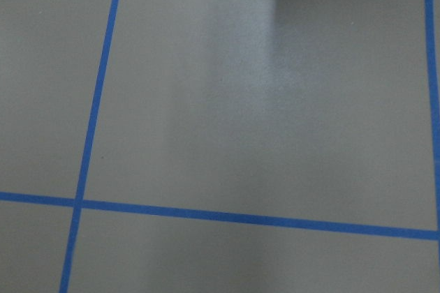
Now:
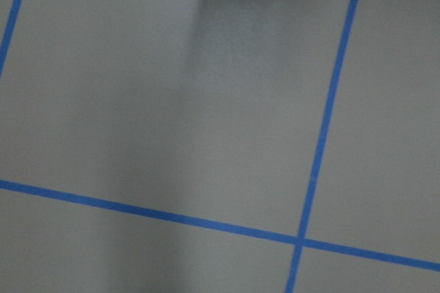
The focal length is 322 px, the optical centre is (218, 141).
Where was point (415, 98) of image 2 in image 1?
out of view
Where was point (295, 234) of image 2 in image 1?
out of view
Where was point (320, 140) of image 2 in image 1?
out of view
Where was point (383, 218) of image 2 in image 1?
out of view
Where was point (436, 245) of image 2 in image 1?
out of view
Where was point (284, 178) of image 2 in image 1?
out of view
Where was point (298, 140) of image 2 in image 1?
out of view
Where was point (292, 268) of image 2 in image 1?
out of view
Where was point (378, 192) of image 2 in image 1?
out of view
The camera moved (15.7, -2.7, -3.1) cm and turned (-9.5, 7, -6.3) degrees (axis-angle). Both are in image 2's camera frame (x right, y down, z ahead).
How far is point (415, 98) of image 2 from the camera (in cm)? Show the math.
In image 1: out of view, so can't triangulate
Depth ≈ 41.4 cm
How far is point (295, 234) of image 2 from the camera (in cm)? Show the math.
In image 1: out of view, so can't triangulate
Depth ≈ 40.3 cm
